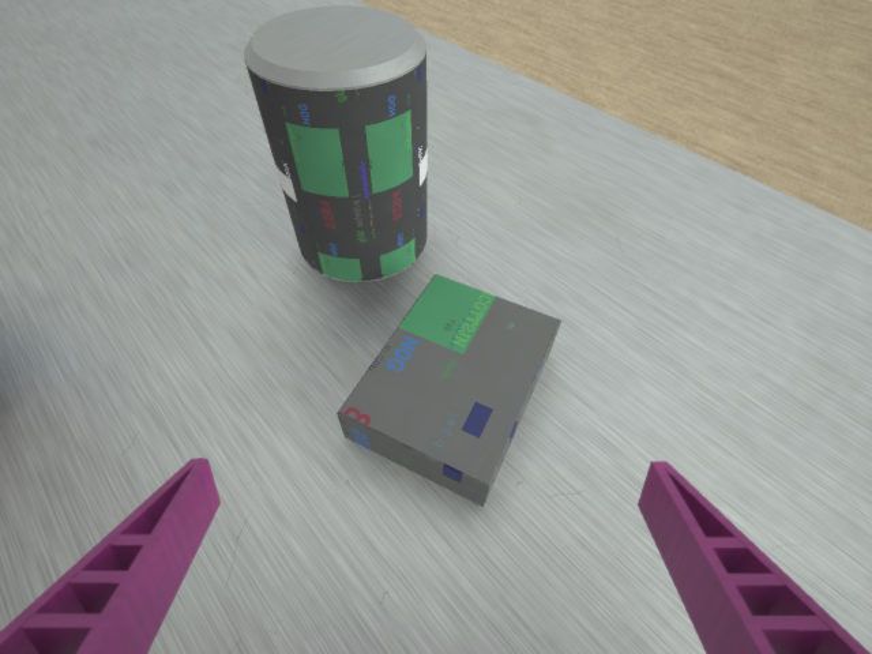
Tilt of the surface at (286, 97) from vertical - 0°
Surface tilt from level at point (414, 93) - 90°
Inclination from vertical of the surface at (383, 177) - 0°
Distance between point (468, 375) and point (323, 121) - 11 cm
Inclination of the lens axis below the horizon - 52°
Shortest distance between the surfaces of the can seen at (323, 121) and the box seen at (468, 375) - 3 cm
